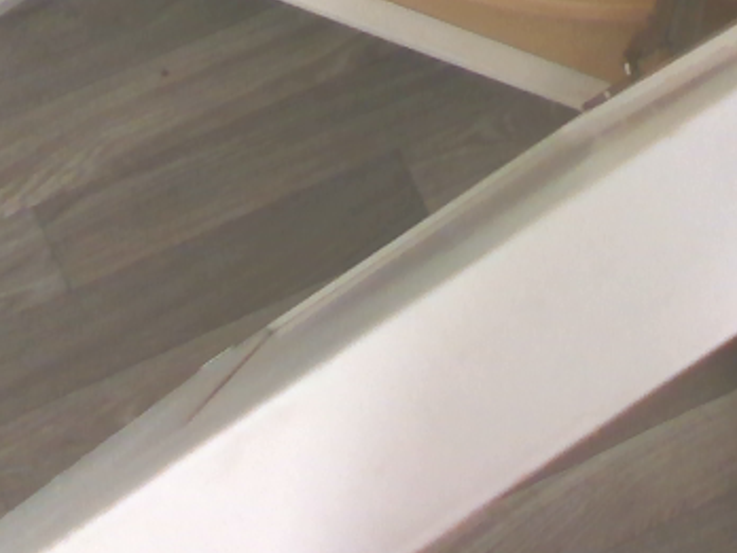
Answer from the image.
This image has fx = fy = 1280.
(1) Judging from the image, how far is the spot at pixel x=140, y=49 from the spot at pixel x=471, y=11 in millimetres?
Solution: 256
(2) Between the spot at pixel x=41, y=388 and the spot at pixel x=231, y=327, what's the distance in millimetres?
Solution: 142
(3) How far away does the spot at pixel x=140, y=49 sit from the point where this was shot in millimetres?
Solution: 945
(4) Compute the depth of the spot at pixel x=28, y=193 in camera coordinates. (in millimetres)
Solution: 946
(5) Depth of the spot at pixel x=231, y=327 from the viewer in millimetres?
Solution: 953
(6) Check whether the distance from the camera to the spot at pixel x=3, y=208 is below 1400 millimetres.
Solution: Yep
